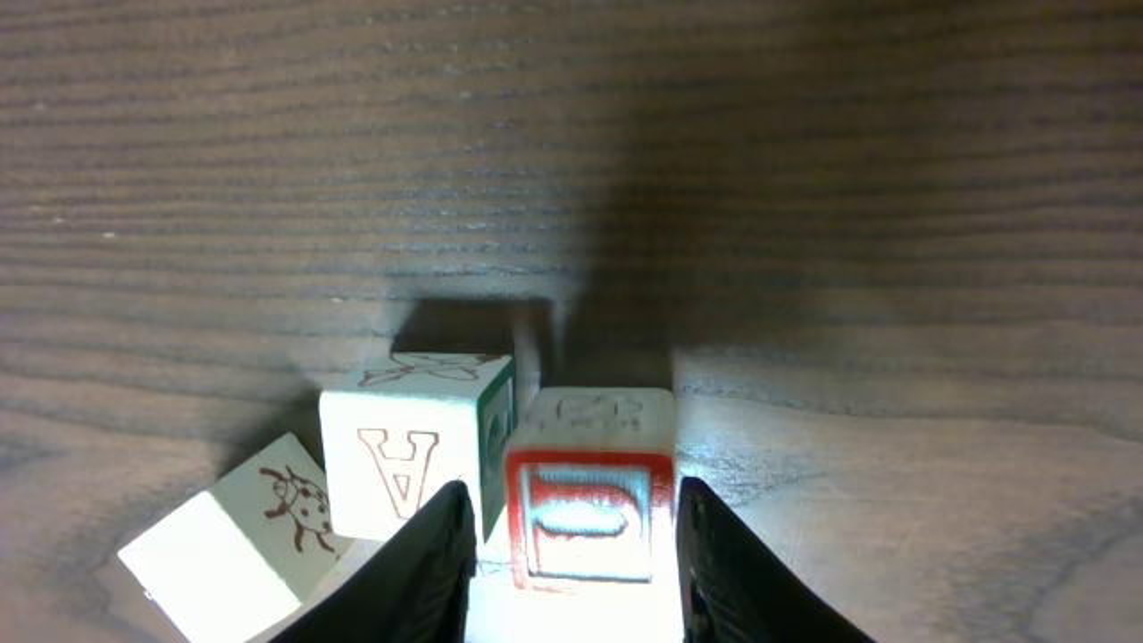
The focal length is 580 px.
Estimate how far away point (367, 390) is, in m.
0.105
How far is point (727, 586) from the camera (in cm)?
6.6
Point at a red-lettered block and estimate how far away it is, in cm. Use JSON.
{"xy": [590, 463], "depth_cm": 9.9}
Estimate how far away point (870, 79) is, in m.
0.108
